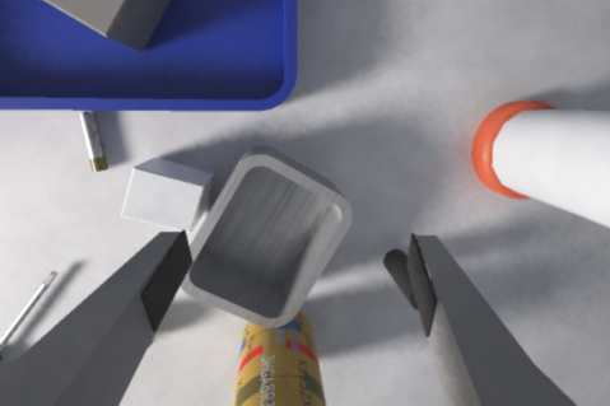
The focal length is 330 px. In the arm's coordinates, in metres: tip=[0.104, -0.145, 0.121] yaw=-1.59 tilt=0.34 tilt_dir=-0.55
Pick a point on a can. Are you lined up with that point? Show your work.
Can: pixel (279, 367)
Where the gripper would land: (284, 168)
Gap right in the picture ≈ -0.006 m
Gap up in the picture ≈ -0.137 m
Picture right, in the arm's axes = (cos(yaw), sin(yaw)) = (cos(-1.59), sin(-1.59)) = (-0.019, -1.000)
Picture up, in the arm's axes = (-sin(yaw), cos(yaw)) = (1.000, -0.019)
Move = gap right × picture right + gap up × picture up = -0.006 × (-0.019, -1.000) + (-0.137) × (1.000, -0.019) = (-0.137, 0.009) m
New position = tip + move = (0.104, -0.145) + (-0.137, 0.009) = (-0.033, -0.136) m
Distance to move = √((-0.137)² + 0.009²) = 0.137 m
Lined up (within 0.02 m)? 0.137 ≥ 0.02, so no
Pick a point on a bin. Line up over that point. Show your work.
Bin: pixel (266, 238)
Where the gripper would land: (284, 168)
Gap right in the picture ≈ -0.015 m
Gap up in the picture ≈ -0.071 m
Picture right, in the arm's axes = (cos(yaw), sin(yaw)) = (cos(-1.59), sin(-1.59)) = (-0.019, -1.000)
Picture up, in the arm's axes = (-sin(yaw), cos(yaw)) = (1.000, -0.019)
Move = gap right × picture right + gap up × picture up = -0.015 × (-0.019, -1.000) + (-0.071) × (1.000, -0.019) = (-0.071, 0.016) m
New position = tip + move = (0.104, -0.145) + (-0.071, 0.016) = (0.033, -0.129) m
Distance to move = √((-0.071)² + 0.016²) = 0.073 m
Lined up to begin with (within 0.02 m)? 0.073 ≥ 0.02, so no
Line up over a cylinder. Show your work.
Cylinder: pixel (400, 274)
Where the gripper would land: (284, 168)
Gap right in the picture ≈ 0.095 m
Gap up in the picture ≈ -0.095 m
Picture right, in the arm's axes = (cos(yaw), sin(yaw)) = (cos(-1.59), sin(-1.59)) = (-0.019, -1.000)
Picture up, in the arm's axes = (-sin(yaw), cos(yaw)) = (1.000, -0.019)
Move = gap right × picture right + gap up × picture up = 0.095 × (-0.019, -1.000) + (-0.095) × (1.000, -0.019) = (-0.097, -0.093) m
New position = tip + move = (0.104, -0.145) + (-0.097, -0.093) = (0.007, -0.238) m
Distance to move = √((-0.097)² + (-0.093)²) = 0.134 m
Lined up to begin with (within 0.02 m)? 0.134 ≥ 0.02, so no
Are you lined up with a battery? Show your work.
Battery: pixel (93, 141)
Where the gripper would land: (284, 168)
Gap right in the picture ≈ -0.138 m
Gap up in the picture ≈ 0.015 m
Picture right, in the arm's axes = (cos(yaw), sin(yaw)) = (cos(-1.59), sin(-1.59)) = (-0.019, -1.000)
Picture up, in the arm's axes = (-sin(yaw), cos(yaw)) = (1.000, -0.019)
Move = gap right × picture right + gap up × picture up = -0.138 × (-0.019, -1.000) + 0.015 × (1.000, -0.019) = (0.018, 0.138) m
New position = tip + move = (0.104, -0.145) + (0.018, 0.138) = (0.122, -0.007) m
Distance to move = √(0.018² + 0.138²) = 0.139 m
Lined up (within 0.02 m)? 0.139 ≥ 0.02, so no
